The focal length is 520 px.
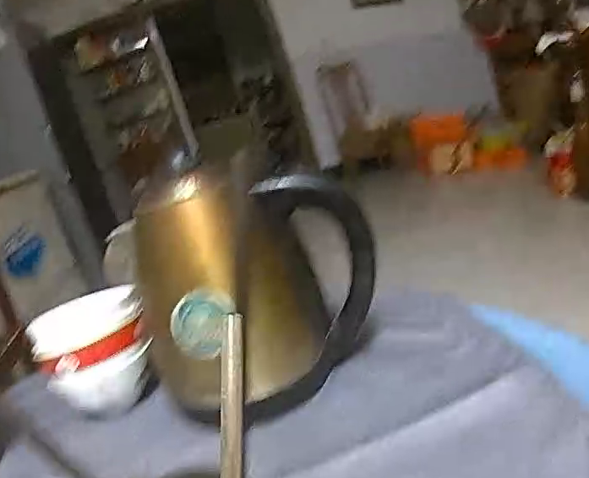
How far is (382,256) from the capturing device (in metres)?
2.54

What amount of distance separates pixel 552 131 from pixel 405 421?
4.44 m

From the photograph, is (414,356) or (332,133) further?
(332,133)

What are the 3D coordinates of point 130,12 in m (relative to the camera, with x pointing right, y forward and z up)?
(-1.310, 4.121, 2.076)

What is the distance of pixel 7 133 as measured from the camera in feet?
8.27

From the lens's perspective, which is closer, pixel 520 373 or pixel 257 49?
pixel 520 373

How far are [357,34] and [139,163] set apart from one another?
2241 millimetres

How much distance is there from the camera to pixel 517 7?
445.5 centimetres

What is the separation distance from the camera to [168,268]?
40.0 centimetres

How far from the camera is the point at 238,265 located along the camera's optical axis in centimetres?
39.6

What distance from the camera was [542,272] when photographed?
2.00 m

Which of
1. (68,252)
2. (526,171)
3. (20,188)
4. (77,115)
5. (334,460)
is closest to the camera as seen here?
(334,460)

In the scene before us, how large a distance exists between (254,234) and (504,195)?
3.12 m

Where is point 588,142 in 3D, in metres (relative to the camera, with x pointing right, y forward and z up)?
(1.727, 2.715, 0.685)

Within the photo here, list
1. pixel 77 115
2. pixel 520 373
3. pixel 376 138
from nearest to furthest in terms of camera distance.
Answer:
pixel 520 373 → pixel 77 115 → pixel 376 138

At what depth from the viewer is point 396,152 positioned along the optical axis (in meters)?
4.33

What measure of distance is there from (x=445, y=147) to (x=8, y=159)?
310.3 cm

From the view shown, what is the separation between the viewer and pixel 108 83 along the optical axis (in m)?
4.36

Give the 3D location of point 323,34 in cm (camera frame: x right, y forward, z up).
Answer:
(29.6, 439.2, 184.7)

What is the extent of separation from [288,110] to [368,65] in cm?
86.6

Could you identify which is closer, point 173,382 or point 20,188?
point 173,382

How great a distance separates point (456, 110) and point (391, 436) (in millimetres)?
4706

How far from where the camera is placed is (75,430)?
46.7cm
